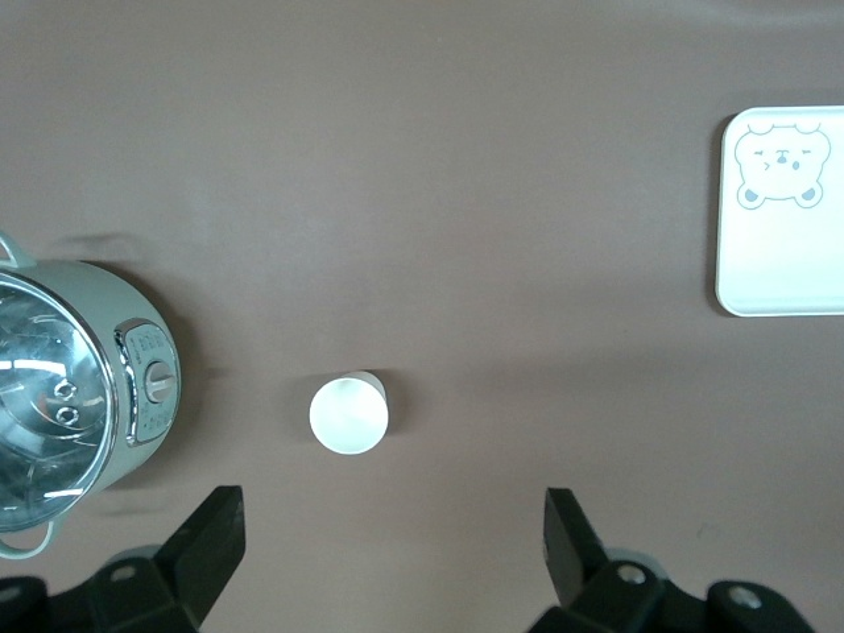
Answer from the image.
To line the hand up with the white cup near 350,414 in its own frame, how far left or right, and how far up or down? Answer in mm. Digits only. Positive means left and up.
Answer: [65, -57]
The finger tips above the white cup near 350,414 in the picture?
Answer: no
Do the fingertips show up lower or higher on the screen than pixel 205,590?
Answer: higher
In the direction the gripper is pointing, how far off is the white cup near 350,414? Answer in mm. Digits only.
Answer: 332
